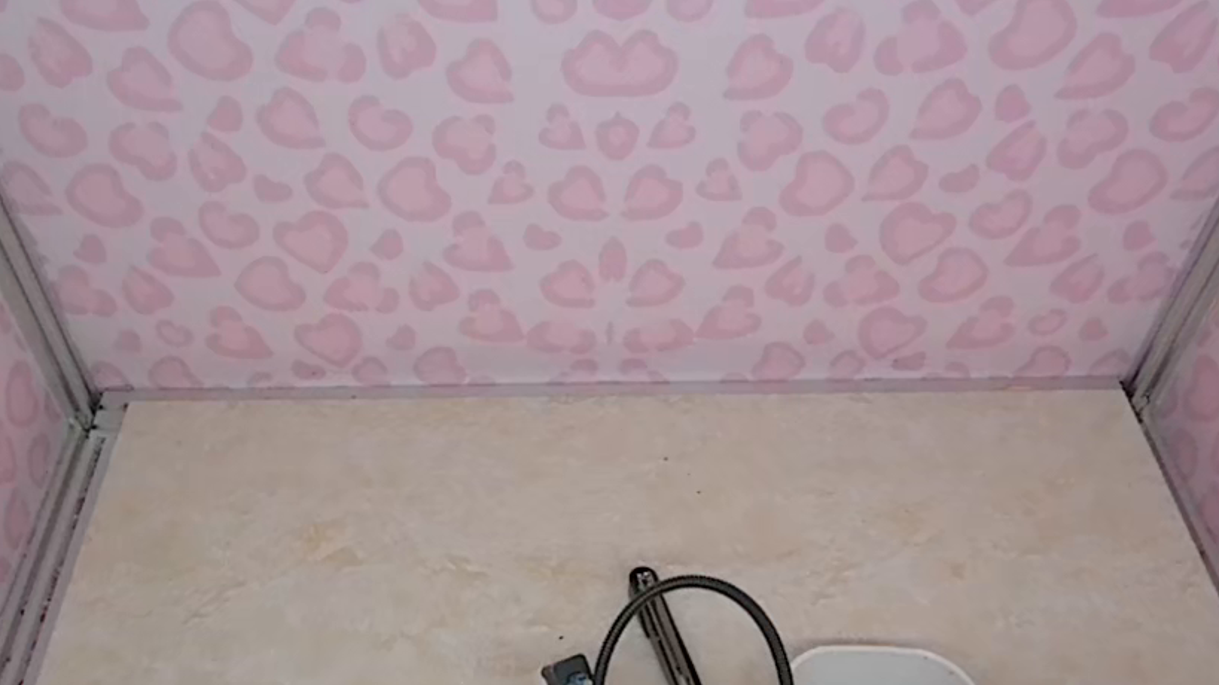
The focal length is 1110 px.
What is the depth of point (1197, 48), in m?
0.969
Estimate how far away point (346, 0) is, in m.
0.942
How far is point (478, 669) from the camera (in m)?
1.015
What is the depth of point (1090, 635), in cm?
103.6
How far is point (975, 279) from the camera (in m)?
1.162
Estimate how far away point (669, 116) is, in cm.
102.2
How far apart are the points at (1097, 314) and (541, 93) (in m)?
0.655
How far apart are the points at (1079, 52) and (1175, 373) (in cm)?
41.4
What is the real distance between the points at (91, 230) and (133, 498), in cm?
27.3
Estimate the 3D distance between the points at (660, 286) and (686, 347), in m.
0.095
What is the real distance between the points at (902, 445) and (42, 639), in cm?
88.8
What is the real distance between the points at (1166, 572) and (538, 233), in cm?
69.5
